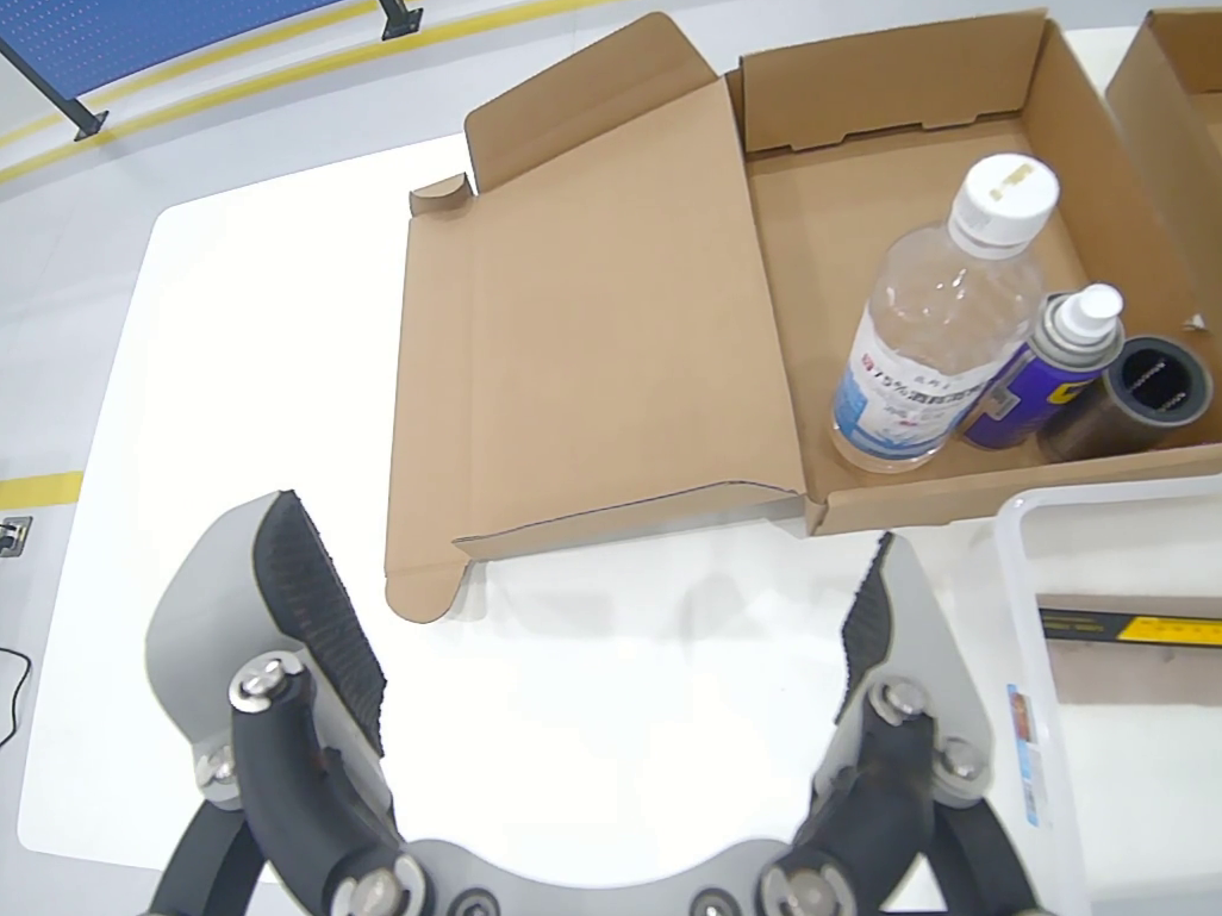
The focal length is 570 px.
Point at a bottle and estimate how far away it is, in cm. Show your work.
Position in the image: (959, 290)
Endpoints: (877, 282), (1019, 344)
Apparent size = √((1019 - 877)² + (344 - 282)²) = 155 px
True size ≈ 6.3 cm
Distance from the camera = focal length × true size / apparent size = 570 × 6.3 / 155 = 23.2 cm
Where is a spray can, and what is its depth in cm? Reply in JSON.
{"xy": [1076, 338], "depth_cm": 24.5}
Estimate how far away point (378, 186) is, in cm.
49.6
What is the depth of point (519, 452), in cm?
37.1
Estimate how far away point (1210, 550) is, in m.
0.298
